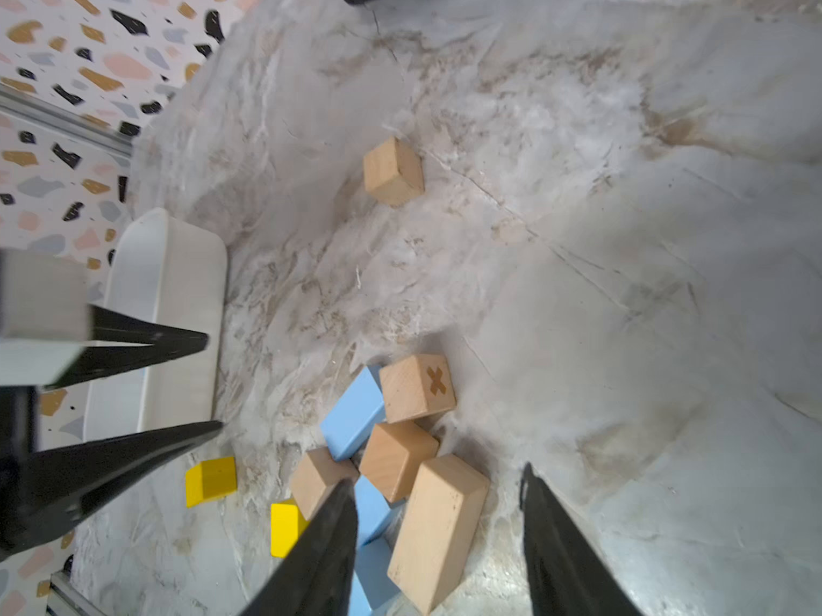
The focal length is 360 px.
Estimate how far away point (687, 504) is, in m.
0.15
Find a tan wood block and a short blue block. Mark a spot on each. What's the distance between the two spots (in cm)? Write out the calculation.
Tan wood block: at (450, 491), depth ≈ 17.7 cm
Short blue block: at (357, 413), depth ≈ 24.1 cm
Gap across the image ≈ 6.2 cm
Depth gap = 24.1 - 17.7 = 6.4 cm
Distance = √(gap across the image² + depth gap²) = √(6.2² + 6.4²) = 8.9 cm
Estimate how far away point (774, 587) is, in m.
0.13
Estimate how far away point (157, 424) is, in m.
0.32
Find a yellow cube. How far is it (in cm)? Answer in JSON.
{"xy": [209, 478], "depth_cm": 31.7}
